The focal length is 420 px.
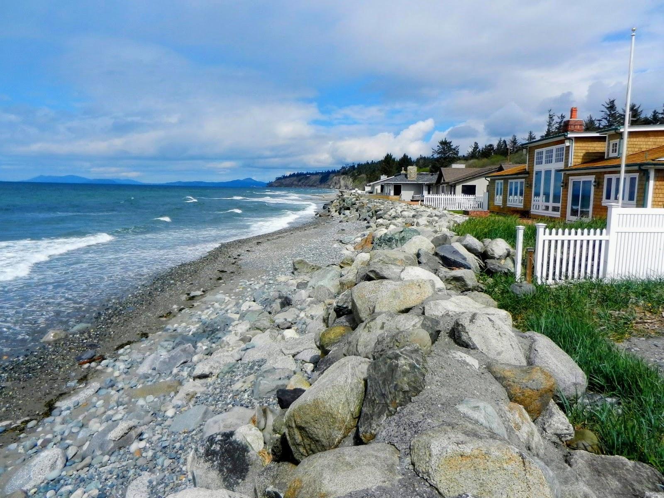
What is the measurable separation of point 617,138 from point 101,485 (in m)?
22.5

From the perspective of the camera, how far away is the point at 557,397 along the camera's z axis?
14.7ft

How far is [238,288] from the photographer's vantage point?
1410 centimetres

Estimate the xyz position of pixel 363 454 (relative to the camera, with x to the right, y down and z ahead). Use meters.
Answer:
(0.24, 1.52, 3.12)

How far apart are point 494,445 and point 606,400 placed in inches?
97.1

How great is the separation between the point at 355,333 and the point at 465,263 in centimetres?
437

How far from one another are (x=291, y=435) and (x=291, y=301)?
7137 millimetres

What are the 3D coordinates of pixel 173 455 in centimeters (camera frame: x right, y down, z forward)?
(-196, 255, 519)

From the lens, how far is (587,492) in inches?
121

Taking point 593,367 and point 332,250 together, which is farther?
point 332,250

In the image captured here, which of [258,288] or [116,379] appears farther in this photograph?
[258,288]

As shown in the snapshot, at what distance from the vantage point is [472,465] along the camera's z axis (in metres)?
2.73

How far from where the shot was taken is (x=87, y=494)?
4.87 meters

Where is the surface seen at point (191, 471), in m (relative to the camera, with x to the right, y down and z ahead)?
(-1.44, 2.29, 4.34)

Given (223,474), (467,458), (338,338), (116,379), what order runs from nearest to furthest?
1. (467,458)
2. (223,474)
3. (338,338)
4. (116,379)

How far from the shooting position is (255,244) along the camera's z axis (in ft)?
78.3

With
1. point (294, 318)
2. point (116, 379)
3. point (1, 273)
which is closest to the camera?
point (116, 379)

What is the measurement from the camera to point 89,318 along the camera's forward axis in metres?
11.3

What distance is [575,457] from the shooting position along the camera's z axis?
11.8ft

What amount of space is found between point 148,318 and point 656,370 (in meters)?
10.9

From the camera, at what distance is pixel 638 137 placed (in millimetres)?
18453

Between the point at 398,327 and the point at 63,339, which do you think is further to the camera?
the point at 63,339

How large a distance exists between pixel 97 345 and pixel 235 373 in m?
4.66
